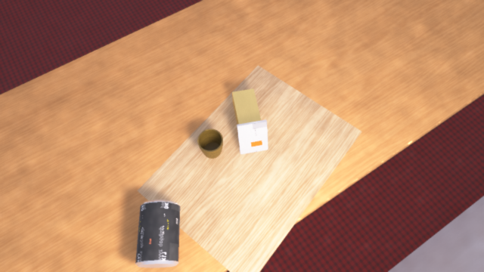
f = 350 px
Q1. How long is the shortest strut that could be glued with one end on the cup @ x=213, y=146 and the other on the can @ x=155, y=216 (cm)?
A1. 11.4

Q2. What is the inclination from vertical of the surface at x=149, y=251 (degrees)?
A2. 80

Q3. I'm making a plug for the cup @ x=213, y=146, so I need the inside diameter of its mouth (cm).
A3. 4.7

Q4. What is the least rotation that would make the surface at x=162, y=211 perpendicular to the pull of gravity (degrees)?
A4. 21

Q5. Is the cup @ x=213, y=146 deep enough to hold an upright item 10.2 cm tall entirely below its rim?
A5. nope

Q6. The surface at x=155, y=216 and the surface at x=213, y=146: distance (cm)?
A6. 20.3

